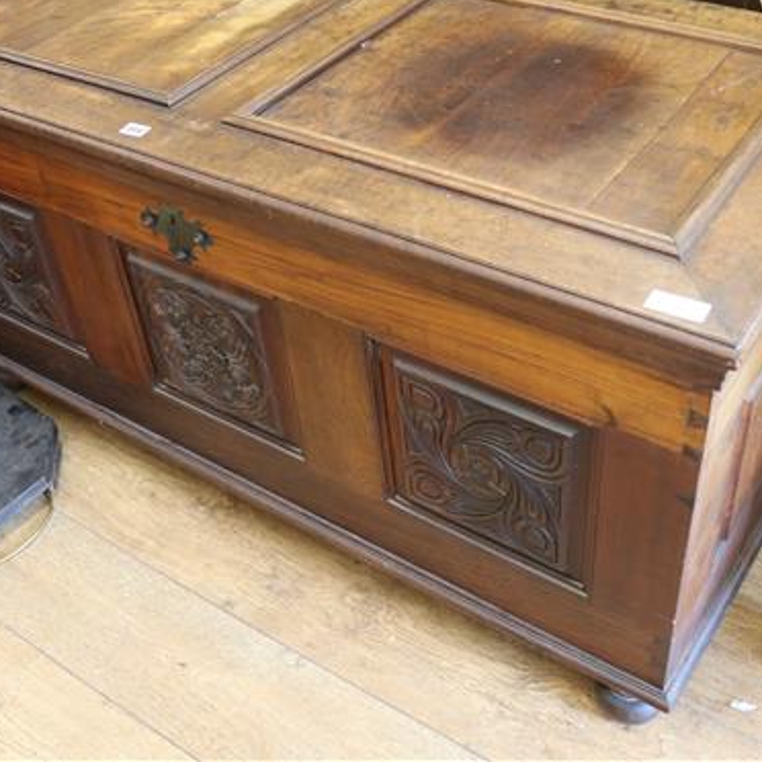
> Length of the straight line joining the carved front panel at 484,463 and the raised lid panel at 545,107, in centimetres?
About 48.2 centimetres
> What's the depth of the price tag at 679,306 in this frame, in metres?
About 2.028 metres
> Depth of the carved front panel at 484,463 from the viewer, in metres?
About 2.348 metres
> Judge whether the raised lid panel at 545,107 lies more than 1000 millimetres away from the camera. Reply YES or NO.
YES
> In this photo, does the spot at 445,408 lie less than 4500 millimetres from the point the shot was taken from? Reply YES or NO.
YES
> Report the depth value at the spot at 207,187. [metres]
About 2.308 metres
